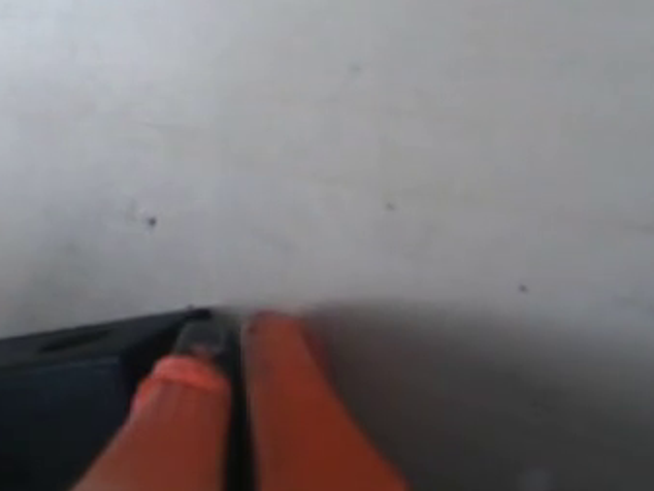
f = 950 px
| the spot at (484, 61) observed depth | 11.5cm |
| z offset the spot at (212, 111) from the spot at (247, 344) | 2.2cm |
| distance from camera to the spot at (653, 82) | 10.8cm |
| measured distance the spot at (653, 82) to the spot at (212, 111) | 5.6cm |
